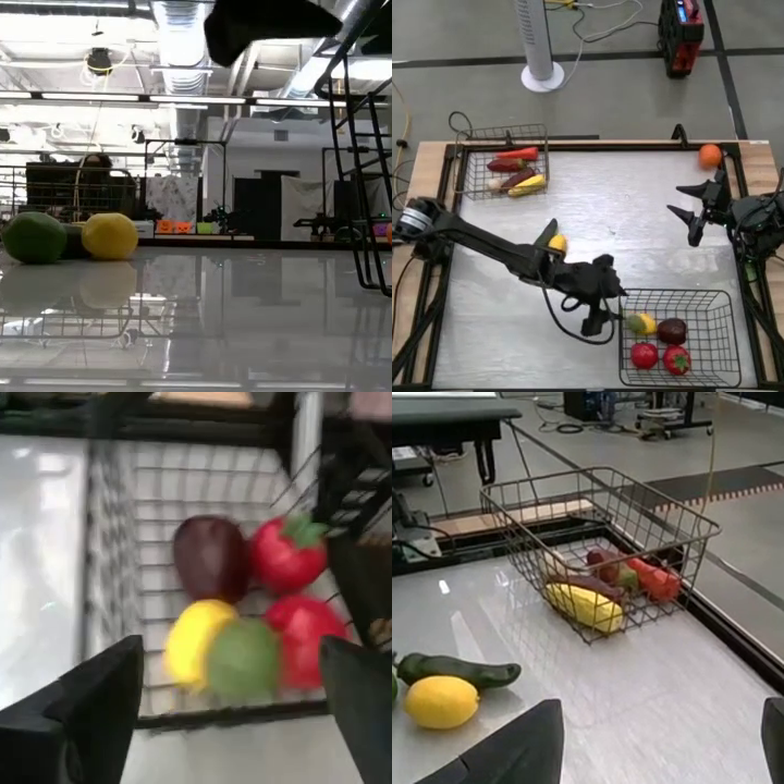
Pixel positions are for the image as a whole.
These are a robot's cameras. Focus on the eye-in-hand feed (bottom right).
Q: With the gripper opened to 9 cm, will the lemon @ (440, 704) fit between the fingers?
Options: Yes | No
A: Yes
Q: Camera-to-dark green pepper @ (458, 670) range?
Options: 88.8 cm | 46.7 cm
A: 46.7 cm
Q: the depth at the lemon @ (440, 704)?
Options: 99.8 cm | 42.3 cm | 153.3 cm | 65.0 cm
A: 42.3 cm
